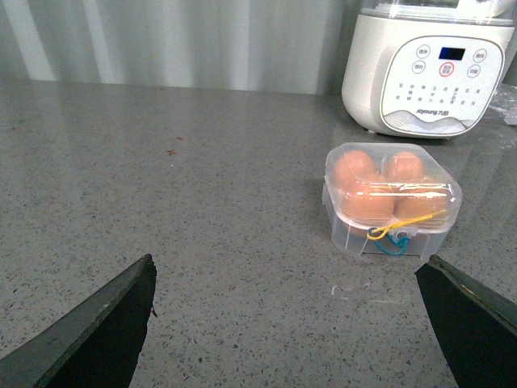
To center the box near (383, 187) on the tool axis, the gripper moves 9.2 centimetres right and 5.2 centimetres down.
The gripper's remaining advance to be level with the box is 15.0 centimetres.
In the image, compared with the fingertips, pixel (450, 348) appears lower.
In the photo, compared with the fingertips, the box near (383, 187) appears higher.
